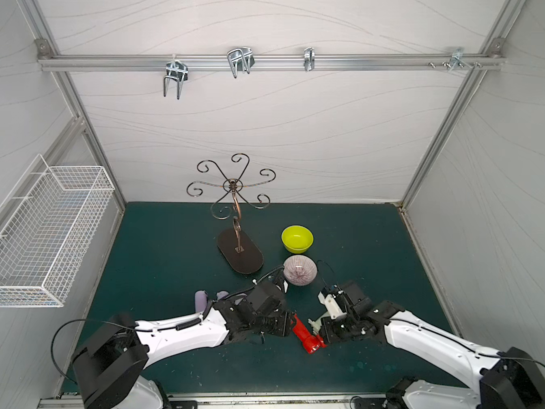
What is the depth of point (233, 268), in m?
1.023
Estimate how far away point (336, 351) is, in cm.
85.5
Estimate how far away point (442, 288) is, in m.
1.042
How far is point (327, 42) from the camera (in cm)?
80.8
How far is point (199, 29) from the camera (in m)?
0.785
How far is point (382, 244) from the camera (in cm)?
111.7
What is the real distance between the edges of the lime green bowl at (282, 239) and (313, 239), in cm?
11.4
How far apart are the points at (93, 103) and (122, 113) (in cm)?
8.7
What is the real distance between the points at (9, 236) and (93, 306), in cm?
38.7
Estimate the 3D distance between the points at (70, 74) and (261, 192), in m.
0.656
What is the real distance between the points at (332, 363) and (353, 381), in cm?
7.0
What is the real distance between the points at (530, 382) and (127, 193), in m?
1.269
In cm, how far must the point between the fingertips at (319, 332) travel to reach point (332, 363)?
9.2
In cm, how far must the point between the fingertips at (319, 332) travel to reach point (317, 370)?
10.0
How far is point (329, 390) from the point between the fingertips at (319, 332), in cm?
14.9
